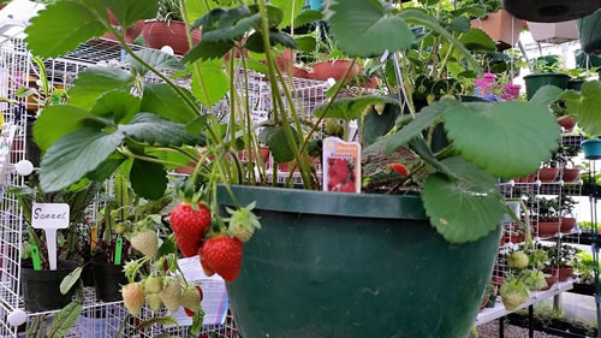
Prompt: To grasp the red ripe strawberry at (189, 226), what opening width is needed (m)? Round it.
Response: 0.03m.

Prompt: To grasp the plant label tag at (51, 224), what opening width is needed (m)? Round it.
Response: 0.06m.

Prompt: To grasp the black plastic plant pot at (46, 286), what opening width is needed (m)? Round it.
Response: 0.11m.

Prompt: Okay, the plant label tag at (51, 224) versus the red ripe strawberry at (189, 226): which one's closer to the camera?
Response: The red ripe strawberry.

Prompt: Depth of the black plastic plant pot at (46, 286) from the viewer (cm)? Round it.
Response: 125cm.

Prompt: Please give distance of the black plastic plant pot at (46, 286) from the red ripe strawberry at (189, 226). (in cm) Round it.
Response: 68cm.

